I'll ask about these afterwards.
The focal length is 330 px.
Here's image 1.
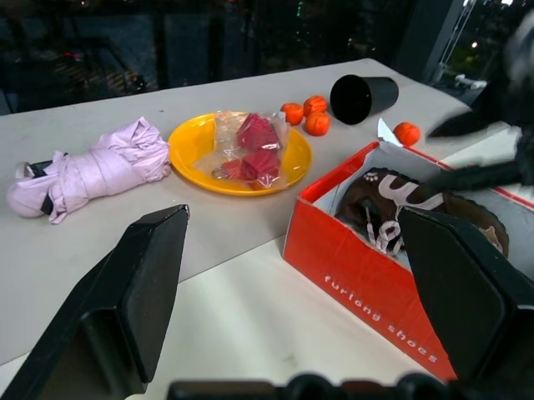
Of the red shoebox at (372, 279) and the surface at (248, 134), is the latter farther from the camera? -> Yes
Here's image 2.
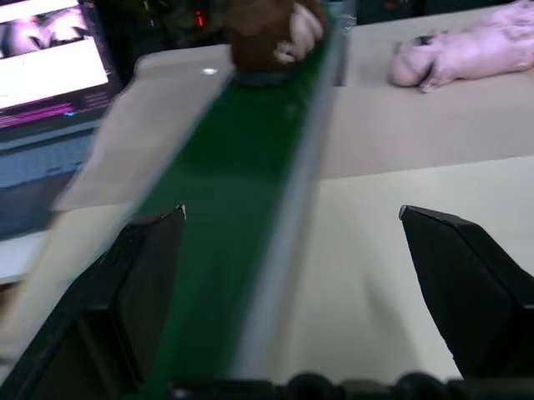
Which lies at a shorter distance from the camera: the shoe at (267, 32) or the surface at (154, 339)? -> surface at (154, 339)
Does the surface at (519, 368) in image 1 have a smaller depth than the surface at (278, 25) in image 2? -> Yes
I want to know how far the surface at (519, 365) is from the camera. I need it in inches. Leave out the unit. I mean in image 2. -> 2.5
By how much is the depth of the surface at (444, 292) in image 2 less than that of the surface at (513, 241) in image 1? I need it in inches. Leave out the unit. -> 8.9
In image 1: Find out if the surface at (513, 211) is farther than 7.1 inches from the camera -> Yes
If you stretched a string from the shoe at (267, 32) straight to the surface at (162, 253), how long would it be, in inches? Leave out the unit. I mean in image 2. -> 9.6
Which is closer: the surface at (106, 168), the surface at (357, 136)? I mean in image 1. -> surface at (106, 168)
